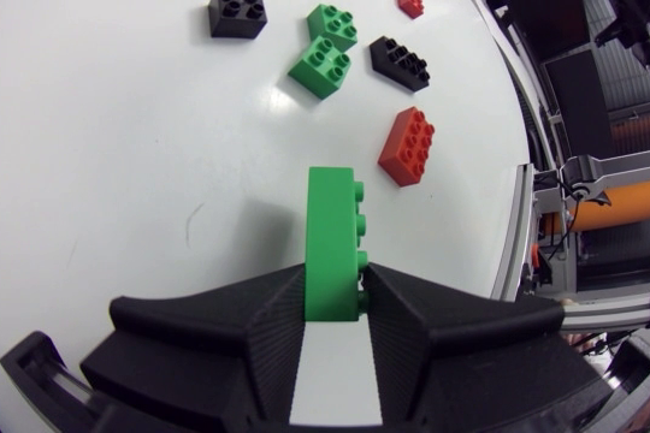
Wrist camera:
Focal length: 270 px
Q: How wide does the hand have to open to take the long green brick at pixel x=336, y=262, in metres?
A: roughly 0.021 m
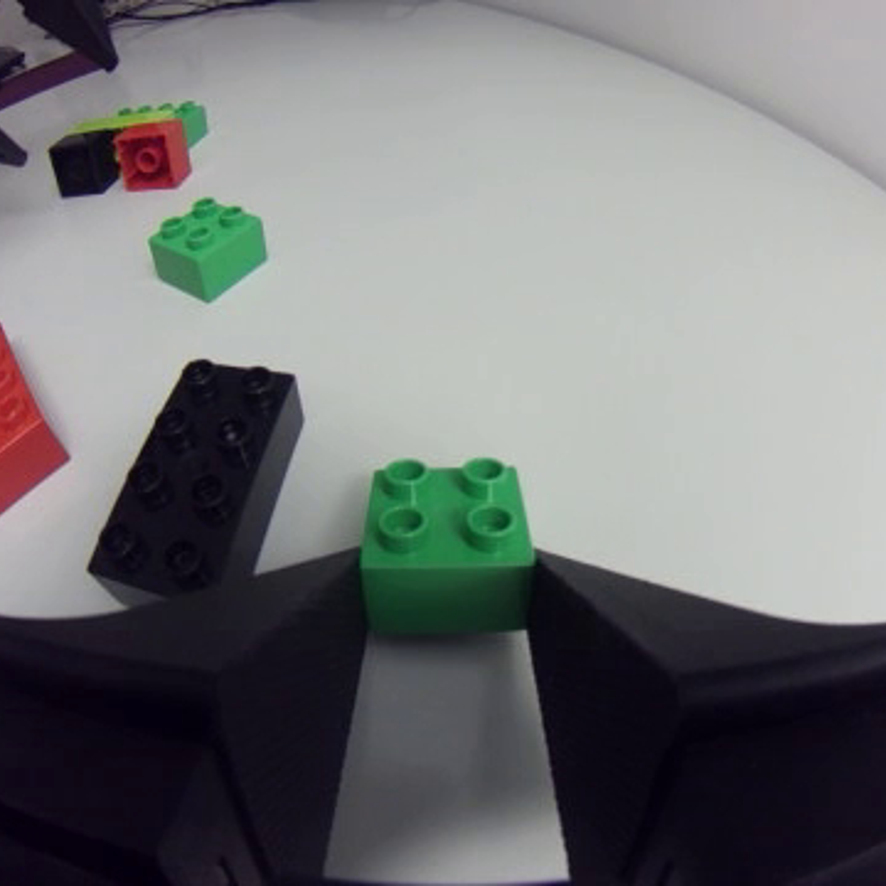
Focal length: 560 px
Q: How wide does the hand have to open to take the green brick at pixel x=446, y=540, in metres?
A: roughly 0.032 m
